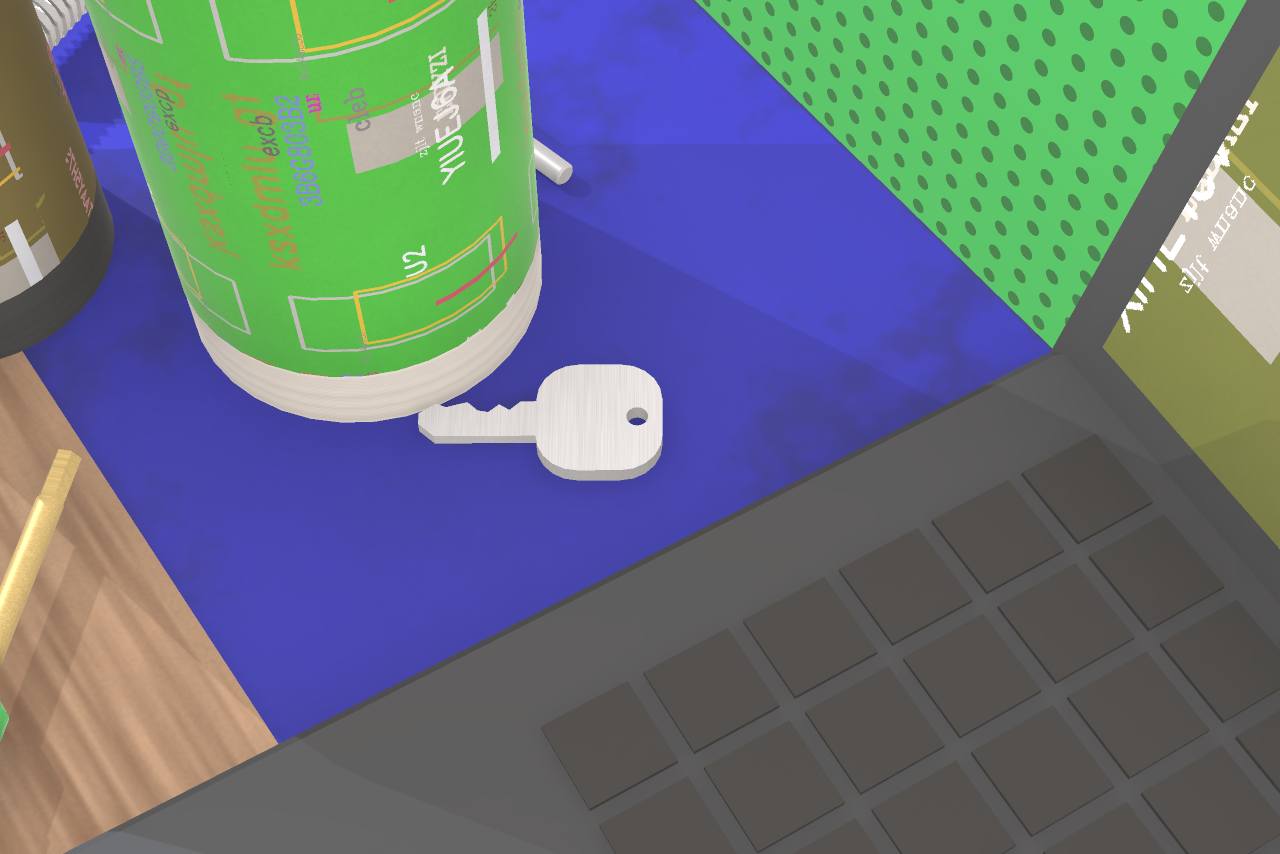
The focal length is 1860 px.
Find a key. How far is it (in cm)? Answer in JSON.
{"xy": [570, 422], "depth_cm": 34.1}
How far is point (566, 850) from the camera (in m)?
0.287
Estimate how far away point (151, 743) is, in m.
0.310
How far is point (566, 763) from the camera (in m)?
0.294
